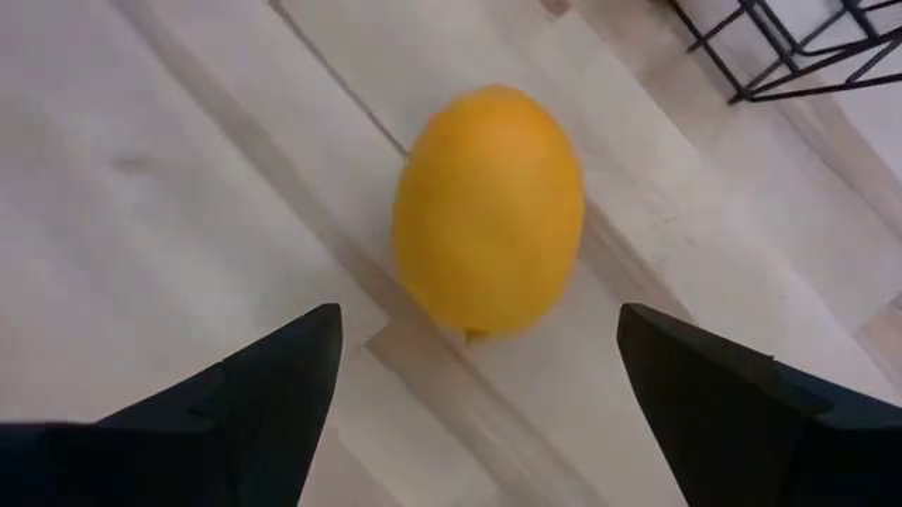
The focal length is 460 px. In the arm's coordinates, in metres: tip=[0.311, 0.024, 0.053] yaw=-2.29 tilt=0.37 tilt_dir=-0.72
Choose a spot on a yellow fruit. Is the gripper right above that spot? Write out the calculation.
Yellow fruit: pixel (489, 204)
Where the gripper would land: (488, 318)
Gap right in the image ≈ 0.000 m
Gap up in the image ≈ 0.030 m
Image right, in the arm's axes = (cos(yaw), sin(yaw)) = (cos(-2.29), sin(-2.29)) = (-0.659, -0.752)
Image up, in the arm's axes = (-sin(yaw), cos(yaw)) = (0.752, -0.659)
Move = gap right × image right + gap up × image up = 0.000 × (-0.659, -0.752) + 0.030 × (0.752, -0.659) = (0.023, -0.020) m
New position = tip + move = (0.311, 0.024) + (0.023, -0.020) = (0.334, 0.004) m
Length of the move = √(0.023² + (-0.020)²) = 0.030 m
Lined up (within 0.02 m)? 0.030 ≥ 0.02, so no
